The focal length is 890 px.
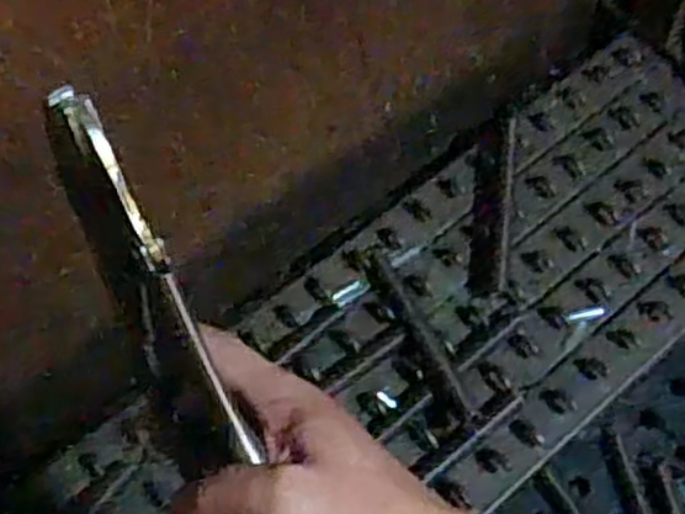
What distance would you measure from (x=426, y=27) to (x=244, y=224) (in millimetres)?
265

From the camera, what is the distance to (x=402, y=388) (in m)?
0.820

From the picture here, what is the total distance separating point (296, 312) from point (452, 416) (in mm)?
182

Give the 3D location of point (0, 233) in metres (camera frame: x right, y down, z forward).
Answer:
(-0.298, -0.020, 0.789)

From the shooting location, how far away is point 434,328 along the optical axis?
83.0 cm

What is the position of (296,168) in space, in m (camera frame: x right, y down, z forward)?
(-0.045, -0.087, 0.873)

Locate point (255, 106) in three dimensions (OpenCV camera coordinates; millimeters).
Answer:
(-82, -142, 849)

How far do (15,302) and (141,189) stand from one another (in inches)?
6.02

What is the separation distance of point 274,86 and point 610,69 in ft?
1.275

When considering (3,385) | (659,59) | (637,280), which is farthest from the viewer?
(659,59)

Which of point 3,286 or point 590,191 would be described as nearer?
point 3,286

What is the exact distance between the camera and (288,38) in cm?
84.5

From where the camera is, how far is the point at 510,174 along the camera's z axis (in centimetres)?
90.6

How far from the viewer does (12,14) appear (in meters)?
0.753

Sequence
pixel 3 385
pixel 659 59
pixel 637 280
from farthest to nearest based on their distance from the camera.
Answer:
pixel 659 59 → pixel 637 280 → pixel 3 385

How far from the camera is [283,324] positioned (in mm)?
863

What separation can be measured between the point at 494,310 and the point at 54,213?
41.1 cm

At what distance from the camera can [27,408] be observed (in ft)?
2.588

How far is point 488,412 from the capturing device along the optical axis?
79.5 cm

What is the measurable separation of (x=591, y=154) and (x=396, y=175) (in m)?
0.208

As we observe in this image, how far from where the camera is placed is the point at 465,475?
30.97 inches

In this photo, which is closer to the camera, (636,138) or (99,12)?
(99,12)
